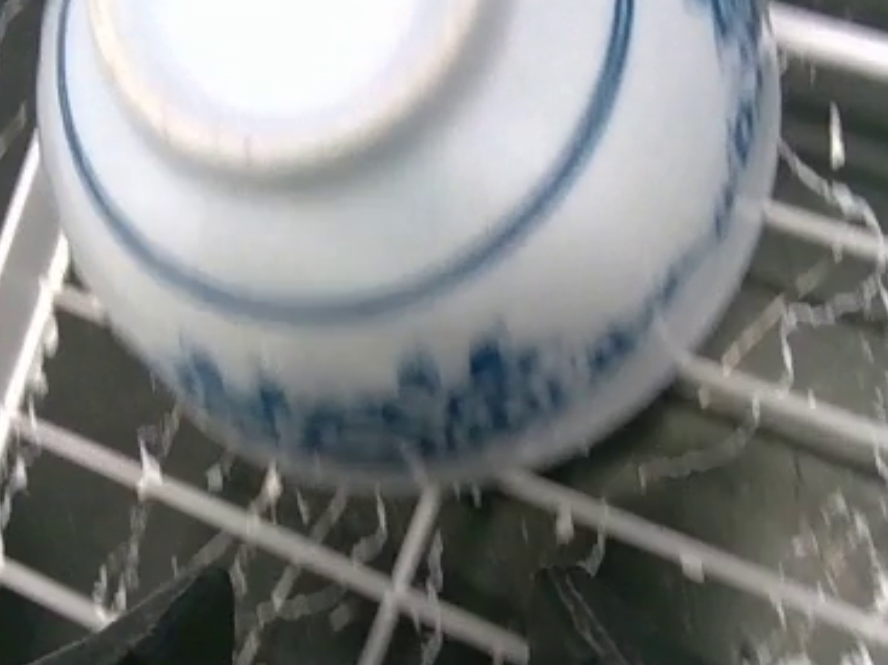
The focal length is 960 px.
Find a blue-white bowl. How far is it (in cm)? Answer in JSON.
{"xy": [412, 158], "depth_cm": 10.6}
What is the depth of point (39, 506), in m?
0.228
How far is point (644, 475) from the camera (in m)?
0.193
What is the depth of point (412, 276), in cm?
11.3
